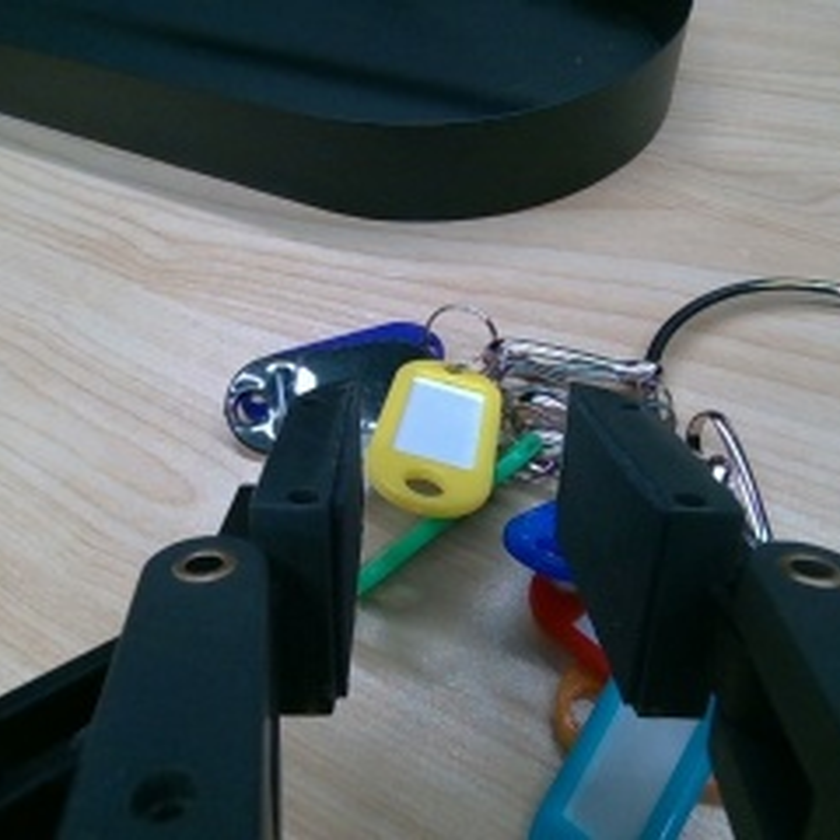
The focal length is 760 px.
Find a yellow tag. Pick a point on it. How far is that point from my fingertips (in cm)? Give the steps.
Where the fingertips would meet: pixel (461, 464), depth ~ 11.2 cm
Yellow tag: pixel (432, 453), depth ~ 13.0 cm
Ahead = object depth - fingertip depth = 13.0 - 11.2 = 1.8 cm
Right of the fingertips ~ -0.4 cm
Down from the fingertips ~ -0.1 cm
Total distance = sqrt(ahead**2 + right**2 + down**2) = sqrt(1.8**2 + (-0.4)**2 + (-0.1)**2) = 1.8 cm
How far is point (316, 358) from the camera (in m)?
0.166
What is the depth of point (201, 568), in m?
0.072
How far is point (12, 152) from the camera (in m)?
0.247
